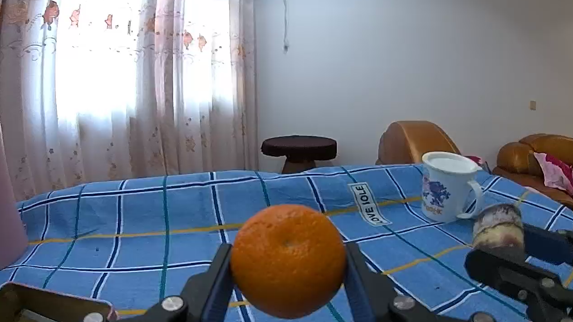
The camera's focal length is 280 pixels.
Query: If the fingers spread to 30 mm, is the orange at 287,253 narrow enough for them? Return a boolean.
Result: false
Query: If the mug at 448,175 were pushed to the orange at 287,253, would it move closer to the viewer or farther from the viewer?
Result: closer
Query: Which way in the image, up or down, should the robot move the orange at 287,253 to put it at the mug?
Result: up
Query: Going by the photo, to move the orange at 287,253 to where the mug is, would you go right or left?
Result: right
